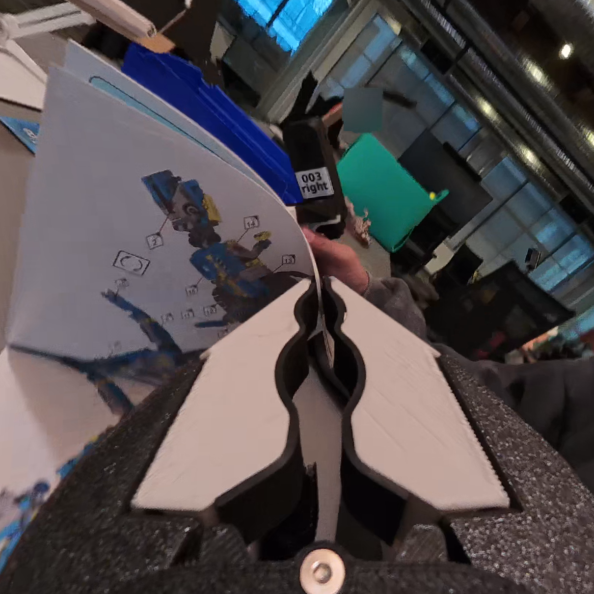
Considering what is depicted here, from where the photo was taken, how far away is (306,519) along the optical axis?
0.277 metres

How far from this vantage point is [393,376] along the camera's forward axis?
8.7 centimetres

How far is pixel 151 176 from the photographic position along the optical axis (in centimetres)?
13.1

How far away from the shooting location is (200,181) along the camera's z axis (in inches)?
5.14

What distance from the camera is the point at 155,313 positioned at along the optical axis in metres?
0.176

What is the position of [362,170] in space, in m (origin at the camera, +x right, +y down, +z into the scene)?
(0.261, -0.474, 1.524)

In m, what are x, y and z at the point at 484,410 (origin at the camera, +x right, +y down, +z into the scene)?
(0.039, 0.024, 0.077)

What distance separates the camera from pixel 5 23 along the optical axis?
483mm

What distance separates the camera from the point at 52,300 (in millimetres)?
177

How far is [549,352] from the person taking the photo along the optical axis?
11.134 ft

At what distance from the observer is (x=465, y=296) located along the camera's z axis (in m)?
1.575

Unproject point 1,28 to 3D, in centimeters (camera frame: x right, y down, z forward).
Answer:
(-32.1, -29.2, 48.5)
